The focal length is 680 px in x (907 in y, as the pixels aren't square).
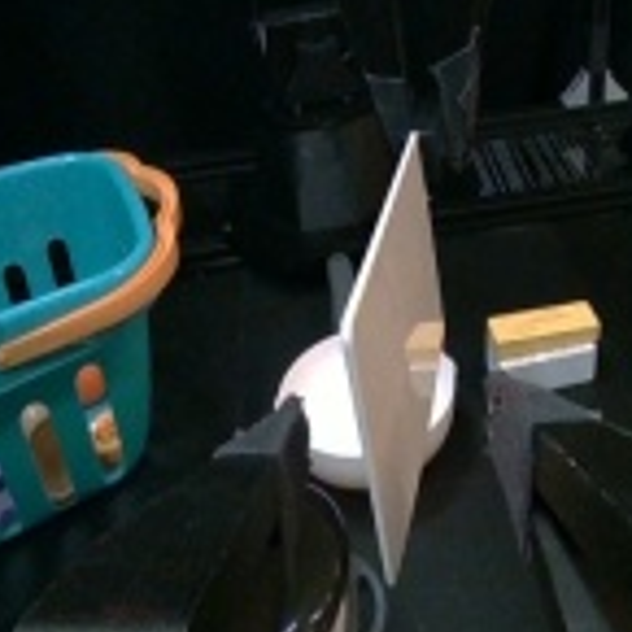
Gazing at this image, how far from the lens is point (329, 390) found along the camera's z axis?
1.404ft

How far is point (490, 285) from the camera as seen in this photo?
51.6 centimetres

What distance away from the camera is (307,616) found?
0.884ft

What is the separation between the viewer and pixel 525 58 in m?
0.724

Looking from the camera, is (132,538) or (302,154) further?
(302,154)

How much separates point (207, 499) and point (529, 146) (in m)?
0.597

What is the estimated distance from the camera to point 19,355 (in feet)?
1.155

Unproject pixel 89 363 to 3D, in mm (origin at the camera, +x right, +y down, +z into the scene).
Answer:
(-125, 20, 387)

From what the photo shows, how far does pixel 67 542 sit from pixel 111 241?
0.522ft

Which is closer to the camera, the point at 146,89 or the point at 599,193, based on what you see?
the point at 599,193

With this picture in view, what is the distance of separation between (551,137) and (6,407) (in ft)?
1.640

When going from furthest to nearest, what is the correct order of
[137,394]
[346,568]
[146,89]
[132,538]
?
[146,89], [137,394], [346,568], [132,538]

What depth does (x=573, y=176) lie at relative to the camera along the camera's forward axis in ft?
1.944

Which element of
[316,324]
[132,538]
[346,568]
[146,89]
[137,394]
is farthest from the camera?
[146,89]

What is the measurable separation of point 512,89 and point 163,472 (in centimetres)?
50.9

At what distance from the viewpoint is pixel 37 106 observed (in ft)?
2.493

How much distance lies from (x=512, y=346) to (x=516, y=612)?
0.433ft

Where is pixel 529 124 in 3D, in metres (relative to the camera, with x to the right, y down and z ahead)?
(0.208, -0.140, 0.645)

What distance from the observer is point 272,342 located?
0.507 metres

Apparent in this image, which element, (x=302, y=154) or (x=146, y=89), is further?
(x=146, y=89)

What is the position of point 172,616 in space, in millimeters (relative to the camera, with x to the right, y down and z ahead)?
(-16, 25, 76)

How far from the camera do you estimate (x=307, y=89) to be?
23.00 inches

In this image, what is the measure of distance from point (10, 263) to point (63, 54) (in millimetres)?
306
